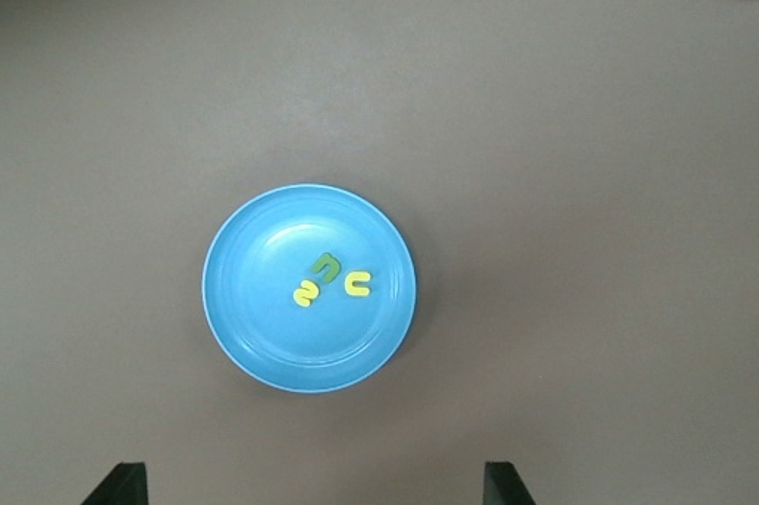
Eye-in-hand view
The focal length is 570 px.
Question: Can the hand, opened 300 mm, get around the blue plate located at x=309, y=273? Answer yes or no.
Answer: Yes

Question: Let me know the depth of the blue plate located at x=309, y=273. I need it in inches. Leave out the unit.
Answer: 21.2

